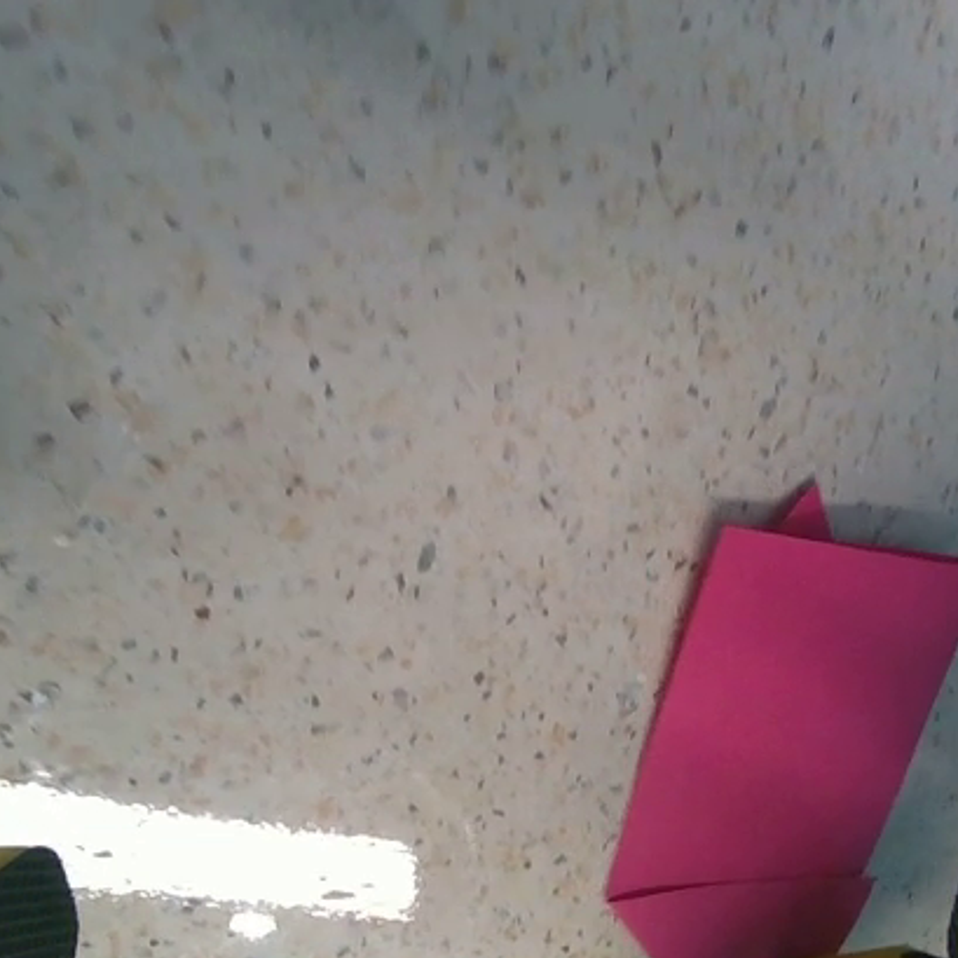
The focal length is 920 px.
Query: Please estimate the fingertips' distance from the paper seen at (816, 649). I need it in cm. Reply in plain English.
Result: Around 15.5 centimeters to the paper.
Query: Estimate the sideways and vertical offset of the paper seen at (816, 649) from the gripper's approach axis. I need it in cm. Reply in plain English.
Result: Move 7.6 centimeters right and 5.0 centimeters down.
